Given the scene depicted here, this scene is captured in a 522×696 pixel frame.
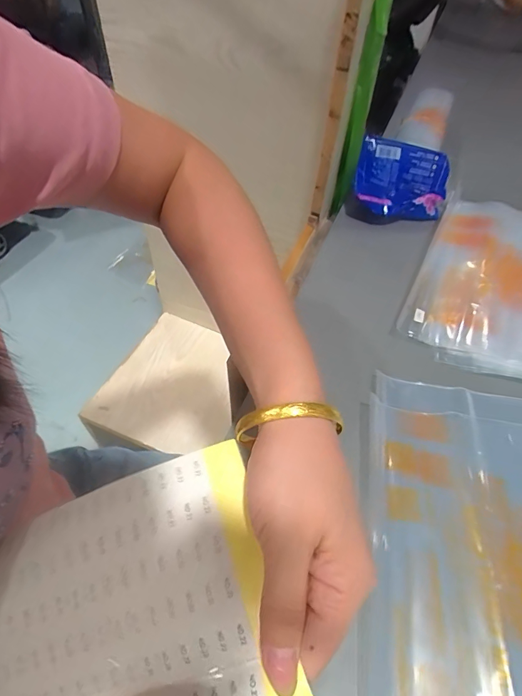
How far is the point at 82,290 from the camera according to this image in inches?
60.47

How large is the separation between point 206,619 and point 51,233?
1.779m

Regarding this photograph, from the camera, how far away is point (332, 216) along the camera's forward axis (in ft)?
1.909

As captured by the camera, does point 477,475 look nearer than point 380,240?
Yes

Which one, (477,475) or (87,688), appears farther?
(477,475)

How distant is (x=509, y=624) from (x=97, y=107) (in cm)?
43.4

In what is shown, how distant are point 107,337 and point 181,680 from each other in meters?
1.412

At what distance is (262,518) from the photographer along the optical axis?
0.172 meters

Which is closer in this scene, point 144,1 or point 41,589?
point 41,589

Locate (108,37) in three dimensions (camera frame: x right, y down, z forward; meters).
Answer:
(-0.212, -0.433, 0.541)

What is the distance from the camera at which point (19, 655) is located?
203 mm

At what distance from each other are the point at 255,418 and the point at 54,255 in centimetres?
169.1

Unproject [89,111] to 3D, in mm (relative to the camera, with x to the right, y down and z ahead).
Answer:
(-100, -139, 228)

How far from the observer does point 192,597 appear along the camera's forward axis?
0.190 metres

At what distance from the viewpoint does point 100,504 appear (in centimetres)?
21.5

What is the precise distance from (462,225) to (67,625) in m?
0.583

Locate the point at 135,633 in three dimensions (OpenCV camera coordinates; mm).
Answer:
(-62, 140, 191)

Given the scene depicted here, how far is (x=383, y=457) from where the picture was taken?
13.53 inches

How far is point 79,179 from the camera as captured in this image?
24.2 cm

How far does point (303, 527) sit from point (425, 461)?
0.735ft

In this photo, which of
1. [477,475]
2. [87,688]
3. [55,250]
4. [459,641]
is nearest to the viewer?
[87,688]

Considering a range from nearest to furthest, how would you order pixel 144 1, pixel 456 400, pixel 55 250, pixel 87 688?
1. pixel 87 688
2. pixel 456 400
3. pixel 144 1
4. pixel 55 250

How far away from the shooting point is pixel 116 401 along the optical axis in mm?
775
